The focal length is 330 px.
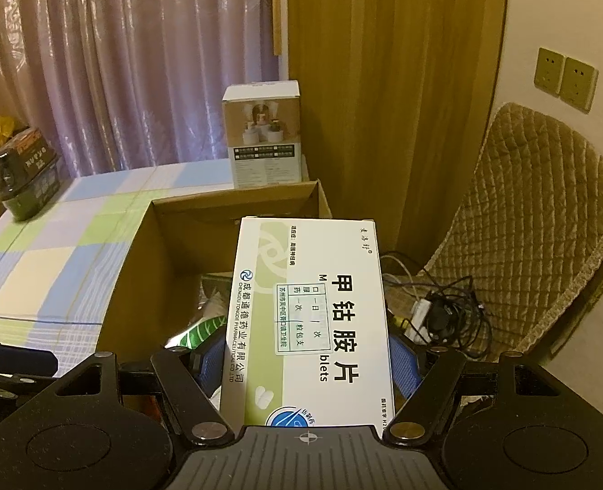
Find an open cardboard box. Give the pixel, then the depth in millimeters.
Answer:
(137, 283), 321 millimeters

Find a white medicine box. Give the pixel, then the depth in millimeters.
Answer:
(309, 310), 133 millimeters

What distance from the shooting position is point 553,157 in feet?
1.527

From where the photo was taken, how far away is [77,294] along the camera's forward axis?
0.435 meters

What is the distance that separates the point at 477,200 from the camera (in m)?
0.706

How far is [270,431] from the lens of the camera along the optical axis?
57mm

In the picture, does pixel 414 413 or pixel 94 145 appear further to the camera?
pixel 94 145

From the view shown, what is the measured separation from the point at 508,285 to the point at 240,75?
131.9 centimetres

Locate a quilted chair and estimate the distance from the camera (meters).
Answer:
(535, 229), 0.515 meters

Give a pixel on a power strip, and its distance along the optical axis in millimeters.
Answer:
[419,318], 672 millimeters

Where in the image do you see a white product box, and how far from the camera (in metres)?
(264,138), 0.567 metres

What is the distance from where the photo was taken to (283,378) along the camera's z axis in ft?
0.381

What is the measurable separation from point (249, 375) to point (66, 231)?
0.631 metres

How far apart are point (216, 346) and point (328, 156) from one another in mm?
697

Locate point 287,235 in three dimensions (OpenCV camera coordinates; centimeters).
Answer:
(-0.6, -0.4, 15.4)

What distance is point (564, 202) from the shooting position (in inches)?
17.49

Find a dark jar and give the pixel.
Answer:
[15,179]

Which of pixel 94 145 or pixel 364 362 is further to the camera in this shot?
pixel 94 145

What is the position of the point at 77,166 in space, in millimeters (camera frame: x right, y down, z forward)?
(-1171, -416, 1465)

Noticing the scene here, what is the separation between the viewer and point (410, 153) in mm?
776

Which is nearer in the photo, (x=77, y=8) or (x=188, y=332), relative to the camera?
(x=188, y=332)

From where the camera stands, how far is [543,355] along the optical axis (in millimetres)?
546

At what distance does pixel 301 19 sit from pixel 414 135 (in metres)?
0.372
